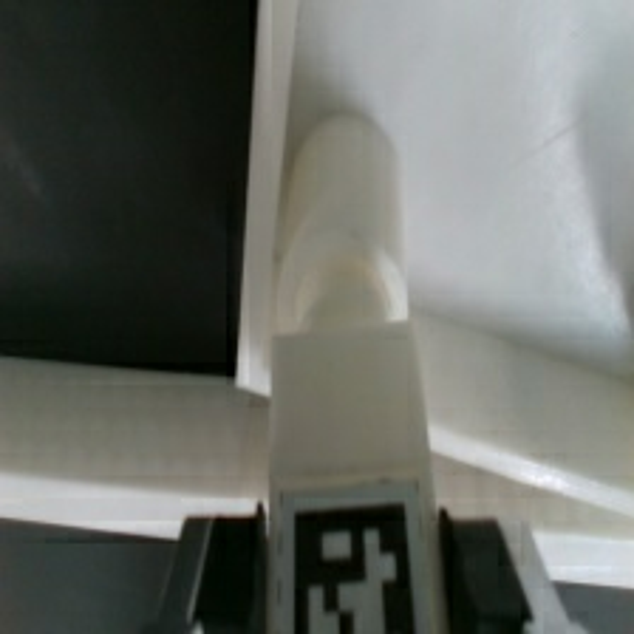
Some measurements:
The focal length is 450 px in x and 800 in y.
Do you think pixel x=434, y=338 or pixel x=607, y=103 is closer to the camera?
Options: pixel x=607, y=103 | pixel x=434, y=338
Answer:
pixel x=607, y=103
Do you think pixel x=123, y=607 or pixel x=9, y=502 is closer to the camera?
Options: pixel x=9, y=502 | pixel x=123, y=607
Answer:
pixel x=9, y=502
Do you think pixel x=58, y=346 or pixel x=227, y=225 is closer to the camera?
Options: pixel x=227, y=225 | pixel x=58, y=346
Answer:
pixel x=227, y=225
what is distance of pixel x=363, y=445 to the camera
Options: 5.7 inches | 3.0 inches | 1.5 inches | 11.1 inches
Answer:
3.0 inches
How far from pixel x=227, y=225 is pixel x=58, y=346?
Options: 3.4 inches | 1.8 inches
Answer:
3.4 inches
